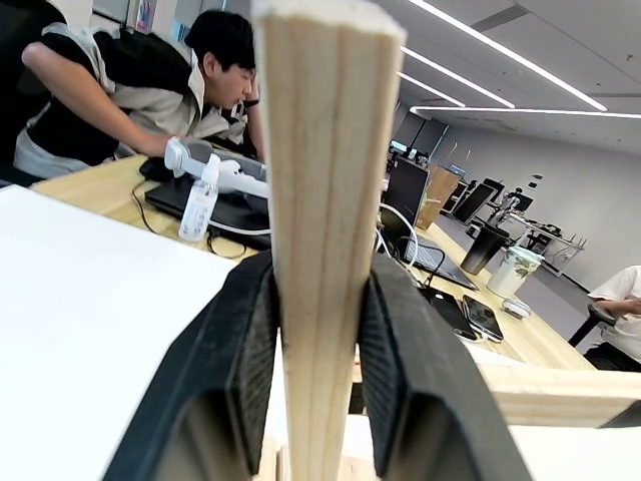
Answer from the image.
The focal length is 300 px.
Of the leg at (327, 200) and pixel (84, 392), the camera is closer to the leg at (327, 200).
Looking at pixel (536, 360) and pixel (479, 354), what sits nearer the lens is pixel (479, 354).
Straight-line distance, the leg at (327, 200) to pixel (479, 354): 23.2 inches.
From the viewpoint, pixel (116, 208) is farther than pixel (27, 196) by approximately 3.2 inches.
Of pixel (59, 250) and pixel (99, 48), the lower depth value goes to pixel (59, 250).
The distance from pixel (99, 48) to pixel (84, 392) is 32.0 inches.
